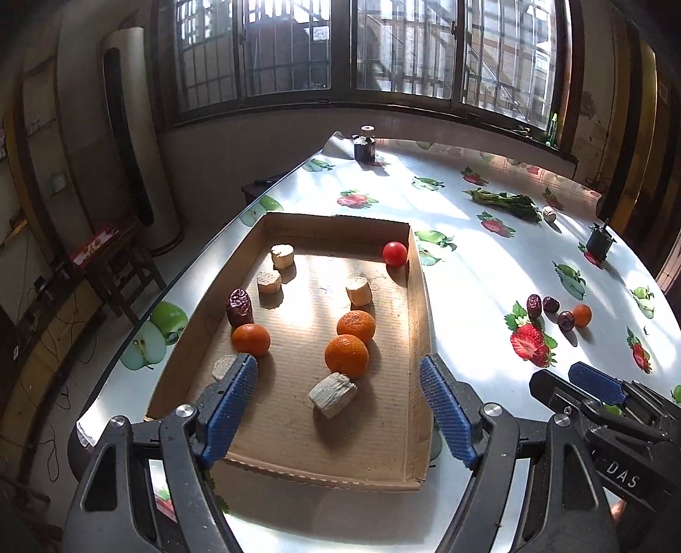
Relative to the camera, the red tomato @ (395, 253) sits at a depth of 30 cm.
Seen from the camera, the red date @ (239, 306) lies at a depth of 24 cm.
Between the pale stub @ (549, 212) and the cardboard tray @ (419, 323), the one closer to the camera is the cardboard tray.
